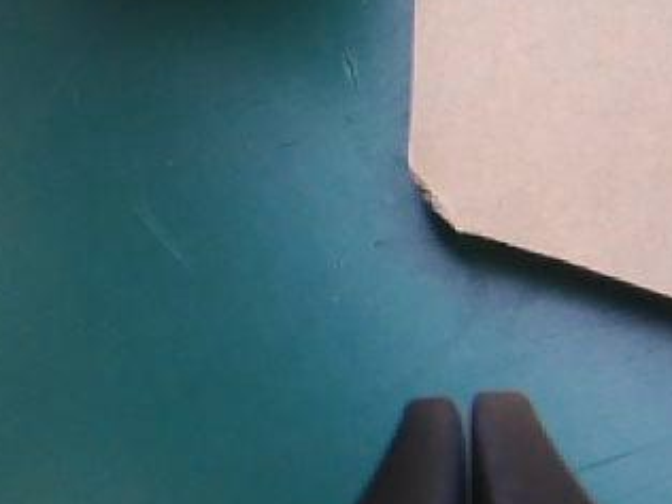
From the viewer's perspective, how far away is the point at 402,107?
0.22 m

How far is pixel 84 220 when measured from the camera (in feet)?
0.75

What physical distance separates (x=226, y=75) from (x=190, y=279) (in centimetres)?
4.5

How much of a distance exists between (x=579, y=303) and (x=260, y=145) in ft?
0.25

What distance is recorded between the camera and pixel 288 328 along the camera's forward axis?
218 mm

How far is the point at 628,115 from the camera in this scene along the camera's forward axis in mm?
216

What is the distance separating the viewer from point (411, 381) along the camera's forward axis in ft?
0.69

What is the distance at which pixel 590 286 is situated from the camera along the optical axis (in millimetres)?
211

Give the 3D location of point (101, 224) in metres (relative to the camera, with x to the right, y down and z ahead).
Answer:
(-0.049, -0.006, 0.228)

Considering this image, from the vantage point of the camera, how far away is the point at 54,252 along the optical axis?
0.749 feet

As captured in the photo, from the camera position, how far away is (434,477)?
0.10 m

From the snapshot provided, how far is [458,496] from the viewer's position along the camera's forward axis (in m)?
0.10

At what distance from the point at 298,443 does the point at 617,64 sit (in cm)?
10.3

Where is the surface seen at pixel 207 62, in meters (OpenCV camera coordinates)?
(-0.028, -0.041, 0.232)

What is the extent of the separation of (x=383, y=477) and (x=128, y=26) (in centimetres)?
16.3

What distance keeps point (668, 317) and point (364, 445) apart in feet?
0.22

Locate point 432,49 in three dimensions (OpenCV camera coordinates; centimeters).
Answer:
(2.1, -4.4, 22.5)

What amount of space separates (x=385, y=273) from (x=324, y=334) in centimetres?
1.8
